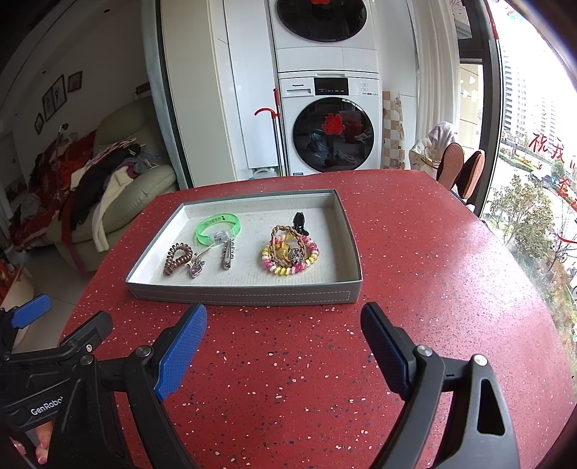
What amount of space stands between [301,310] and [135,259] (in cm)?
30.5

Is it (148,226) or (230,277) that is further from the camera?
(148,226)

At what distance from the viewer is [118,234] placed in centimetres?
90.2

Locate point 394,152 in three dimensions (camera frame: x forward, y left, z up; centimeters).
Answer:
(122.1, -72.9, 60.9)

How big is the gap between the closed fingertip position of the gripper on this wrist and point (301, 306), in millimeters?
107

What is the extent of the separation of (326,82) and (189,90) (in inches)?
28.52

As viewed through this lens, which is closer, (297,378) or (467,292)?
(297,378)

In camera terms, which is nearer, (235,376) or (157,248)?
(235,376)

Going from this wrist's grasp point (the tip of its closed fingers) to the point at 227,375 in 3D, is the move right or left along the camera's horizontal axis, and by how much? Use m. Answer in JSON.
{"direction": "left", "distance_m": 0.052}

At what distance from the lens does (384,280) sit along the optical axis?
0.243 m

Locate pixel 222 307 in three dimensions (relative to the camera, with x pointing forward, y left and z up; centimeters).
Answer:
(23.9, 6.8, -6.9)

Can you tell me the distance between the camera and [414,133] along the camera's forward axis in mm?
1202

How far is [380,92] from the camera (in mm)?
961

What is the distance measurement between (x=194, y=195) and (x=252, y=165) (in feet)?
3.118

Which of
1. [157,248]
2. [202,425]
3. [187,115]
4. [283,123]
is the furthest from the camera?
[283,123]

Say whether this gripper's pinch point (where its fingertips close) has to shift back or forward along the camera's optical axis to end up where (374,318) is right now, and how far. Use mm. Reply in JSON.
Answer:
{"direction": "back", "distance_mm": 39}

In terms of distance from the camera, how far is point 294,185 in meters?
0.476

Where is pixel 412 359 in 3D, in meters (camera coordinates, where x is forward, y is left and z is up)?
(0.062, -0.046, -0.040)

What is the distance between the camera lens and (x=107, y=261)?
1.110ft

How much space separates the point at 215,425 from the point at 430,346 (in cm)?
21.2

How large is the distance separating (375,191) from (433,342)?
0.330 metres

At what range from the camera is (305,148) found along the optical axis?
123.2cm

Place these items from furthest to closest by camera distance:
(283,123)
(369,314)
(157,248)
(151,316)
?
(283,123) → (157,248) → (151,316) → (369,314)

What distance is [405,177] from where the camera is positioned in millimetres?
466

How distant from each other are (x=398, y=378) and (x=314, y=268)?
0.208 m

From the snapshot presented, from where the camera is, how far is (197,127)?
92.5cm

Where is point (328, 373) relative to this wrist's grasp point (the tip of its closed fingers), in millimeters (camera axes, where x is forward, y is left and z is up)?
(40, -40, -75)
